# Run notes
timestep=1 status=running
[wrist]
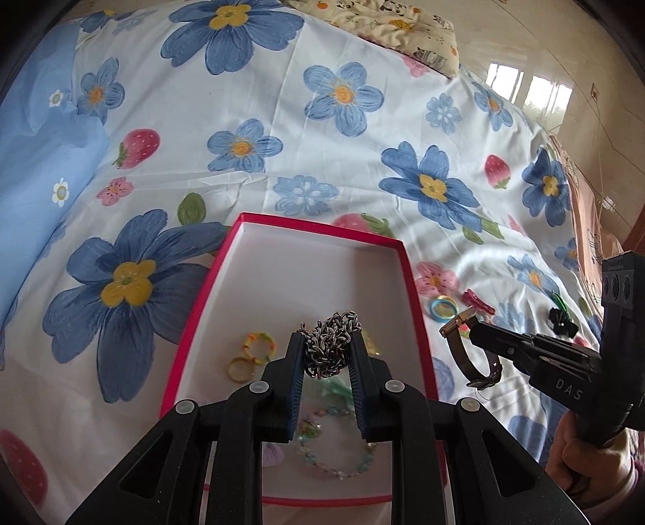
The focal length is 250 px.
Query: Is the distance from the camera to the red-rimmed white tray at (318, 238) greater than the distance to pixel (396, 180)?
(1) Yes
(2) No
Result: 2
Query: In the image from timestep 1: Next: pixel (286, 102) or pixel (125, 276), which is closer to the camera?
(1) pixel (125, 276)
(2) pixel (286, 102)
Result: 1
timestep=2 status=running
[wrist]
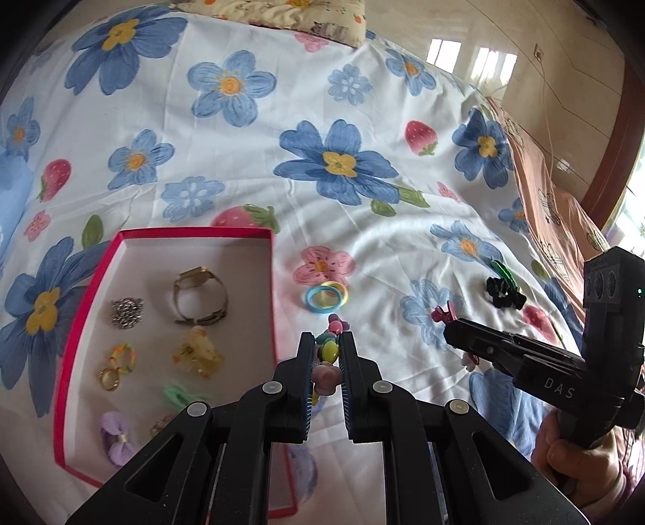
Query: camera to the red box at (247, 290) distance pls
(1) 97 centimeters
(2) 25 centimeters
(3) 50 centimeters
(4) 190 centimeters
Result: 2
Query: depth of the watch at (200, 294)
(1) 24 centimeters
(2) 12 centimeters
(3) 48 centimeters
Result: 1
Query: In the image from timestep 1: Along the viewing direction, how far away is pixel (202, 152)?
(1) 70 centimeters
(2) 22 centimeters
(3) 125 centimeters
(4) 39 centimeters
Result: 4
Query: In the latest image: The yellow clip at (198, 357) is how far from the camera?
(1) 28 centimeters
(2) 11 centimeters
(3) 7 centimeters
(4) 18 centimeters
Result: 4
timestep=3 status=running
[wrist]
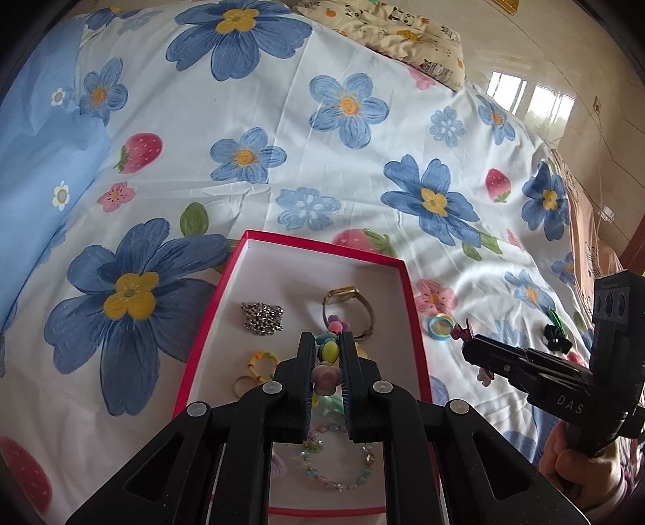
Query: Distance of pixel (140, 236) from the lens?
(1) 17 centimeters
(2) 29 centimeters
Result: 2
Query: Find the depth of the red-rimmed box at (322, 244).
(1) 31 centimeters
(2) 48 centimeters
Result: 1
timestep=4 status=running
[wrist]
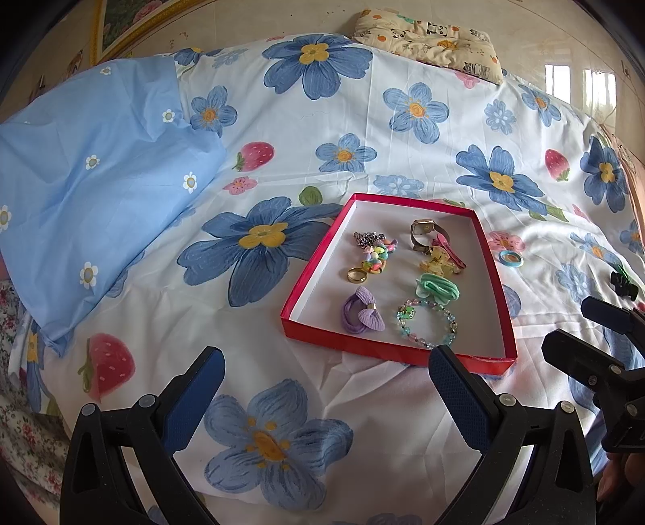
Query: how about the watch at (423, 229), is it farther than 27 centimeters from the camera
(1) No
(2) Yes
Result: 2
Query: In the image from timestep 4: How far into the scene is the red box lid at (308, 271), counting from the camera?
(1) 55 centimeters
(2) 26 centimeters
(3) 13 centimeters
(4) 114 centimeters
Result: 2
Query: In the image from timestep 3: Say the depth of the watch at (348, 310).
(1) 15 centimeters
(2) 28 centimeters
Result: 2
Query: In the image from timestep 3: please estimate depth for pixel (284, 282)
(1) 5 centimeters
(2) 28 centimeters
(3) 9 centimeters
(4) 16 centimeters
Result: 2
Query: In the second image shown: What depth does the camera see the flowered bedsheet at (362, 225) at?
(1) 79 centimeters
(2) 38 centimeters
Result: 2
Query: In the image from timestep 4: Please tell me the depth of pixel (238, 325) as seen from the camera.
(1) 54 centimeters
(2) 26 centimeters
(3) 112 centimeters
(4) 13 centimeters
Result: 2
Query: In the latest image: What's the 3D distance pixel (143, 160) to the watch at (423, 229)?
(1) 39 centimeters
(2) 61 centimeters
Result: 2
